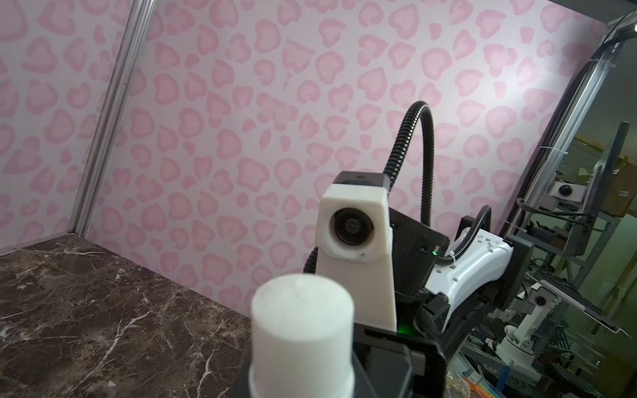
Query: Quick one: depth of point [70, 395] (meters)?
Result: approx. 0.34 m
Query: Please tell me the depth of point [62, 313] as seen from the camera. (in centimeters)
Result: approx. 44 cm
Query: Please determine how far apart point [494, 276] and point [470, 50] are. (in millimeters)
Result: approx. 551 mm
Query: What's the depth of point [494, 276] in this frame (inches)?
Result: approx. 15 in
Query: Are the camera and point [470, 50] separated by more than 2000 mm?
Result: no
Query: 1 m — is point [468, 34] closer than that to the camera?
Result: yes
